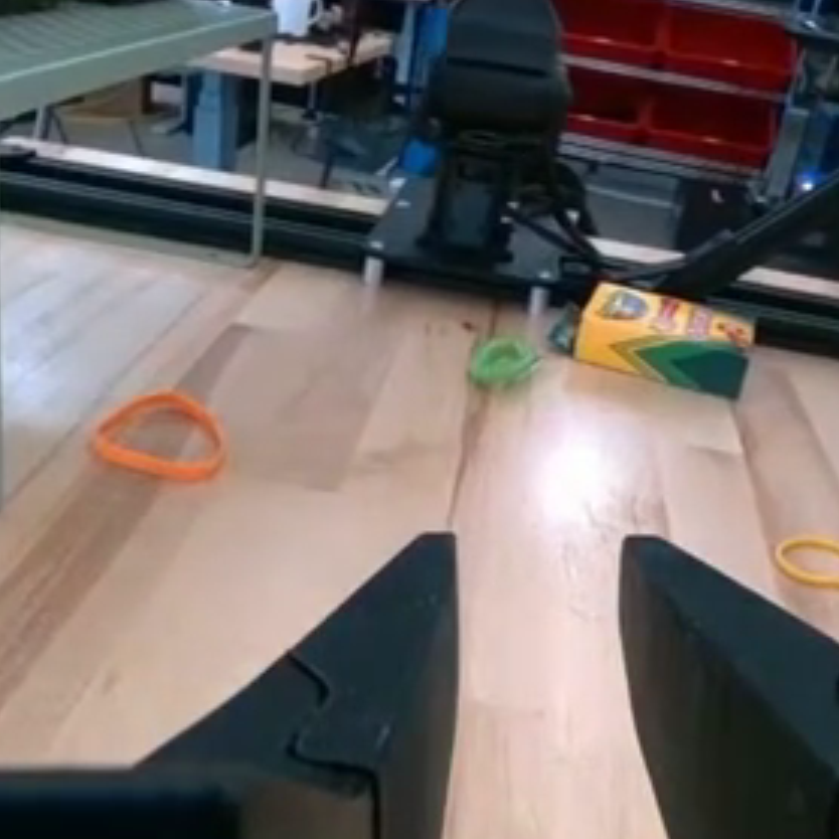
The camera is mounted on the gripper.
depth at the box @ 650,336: 549 millimeters
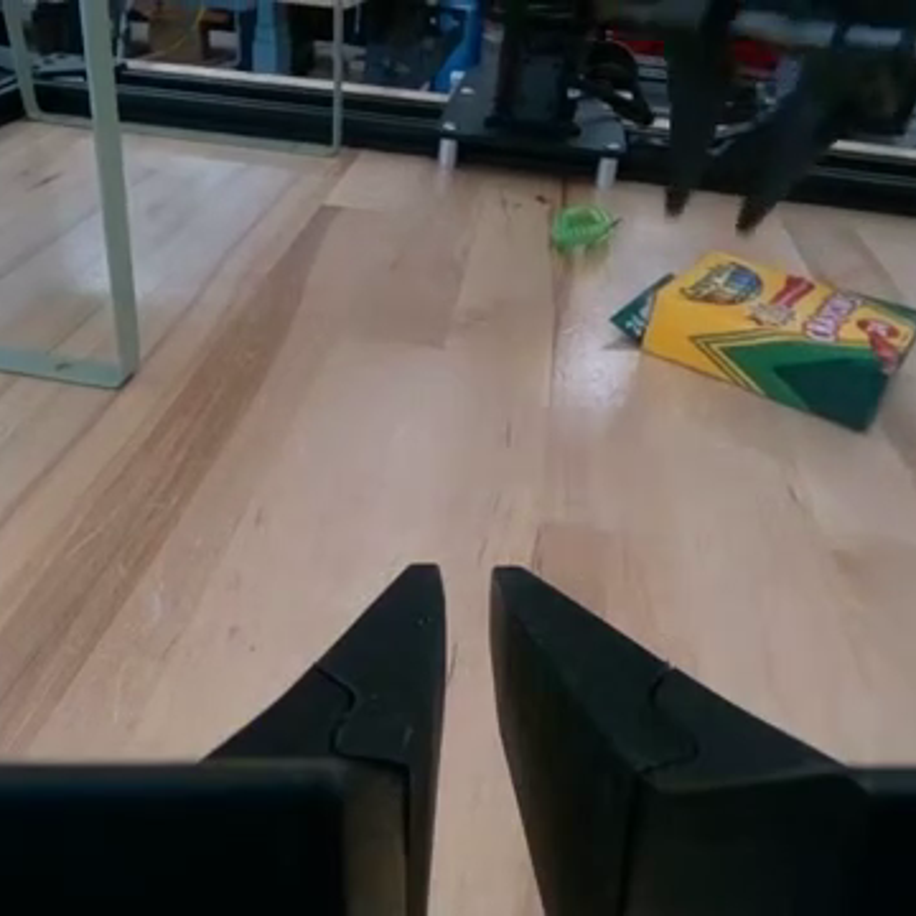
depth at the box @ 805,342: 322 millimeters
